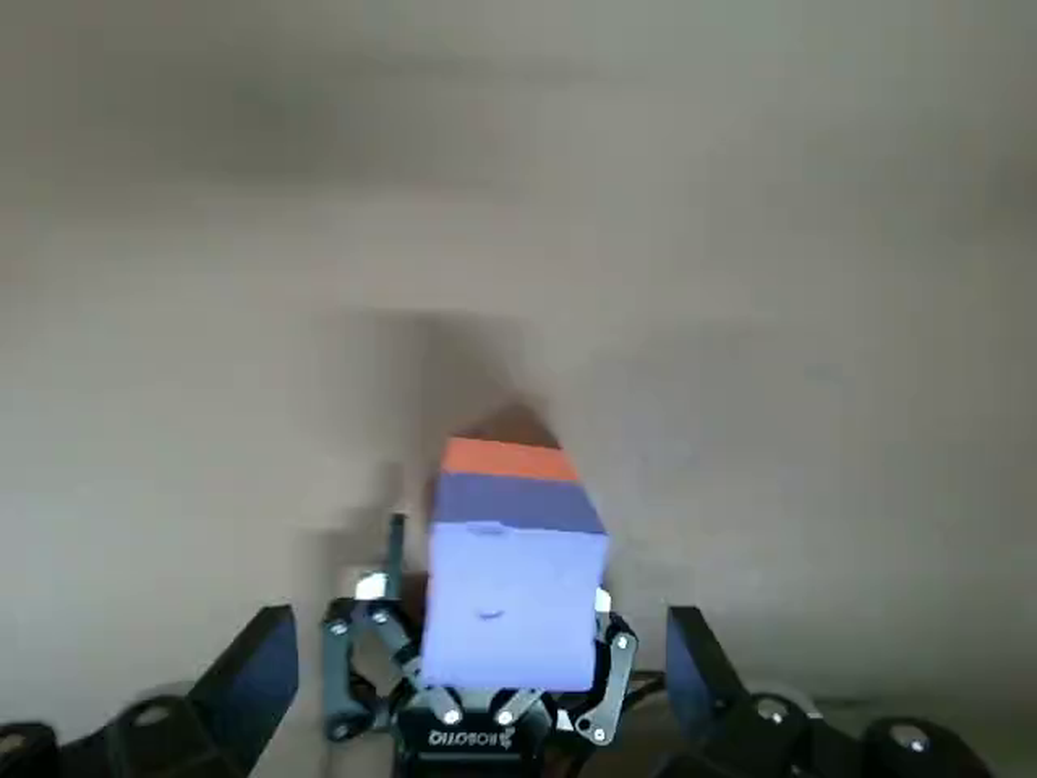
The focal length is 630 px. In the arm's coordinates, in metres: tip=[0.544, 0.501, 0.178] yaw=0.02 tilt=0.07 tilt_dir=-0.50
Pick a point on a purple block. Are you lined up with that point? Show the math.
Purple block: pixel (520, 543)
Going straight down, the gripper lands at: (485, 546)
Error right in the image ≈ 0.011 m
Error up in the image ≈ 0.000 m
Image right, in the arm's axes = (cos(yaw), sin(yaw)) = (cos(0.02), sin(0.02)) = (1.000, 0.020)
Image up, in the arm's axes = (-sin(yaw), cos(yaw)) = (-0.020, 1.000)
Move = error right × image right + error up × image up = 0.011 × (1.000, 0.020) + 0.000 × (-0.020, 1.000) = (0.011, 0.000) m
Target = tip + move = (0.544, 0.501) + (0.011, 0.000) = (0.555, 0.501) m
Distance to move = √(0.011² + 0.000²) = 0.011 m
Lined up (within 0.02 m)? 0.011 < 0.02, so yes
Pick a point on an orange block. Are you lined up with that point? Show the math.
Orange block: pixel (480, 457)
Going straight down, the gripper lands at: (485, 546)
Error right in the image ≈ -0.002 m
Error up in the image ≈ 0.006 m
Image right, in the arm's axes = (cos(yaw), sin(yaw)) = (cos(0.02), sin(0.02)) = (1.000, 0.020)
Image up, in the arm's axes = (-sin(yaw), cos(yaw)) = (-0.020, 1.000)
Move = error right × image right + error up × image up = -0.002 × (1.000, 0.020) + 0.006 × (-0.020, 1.000) = (-0.002, 0.006) m
Target = tip + move = (0.544, 0.501) + (-0.002, 0.006) = (0.542, 0.507) m
Distance to move = √((-0.002)² + 0.006²) = 0.006 m
Lined up (within 0.02 m)? 0.006 < 0.02, so yes
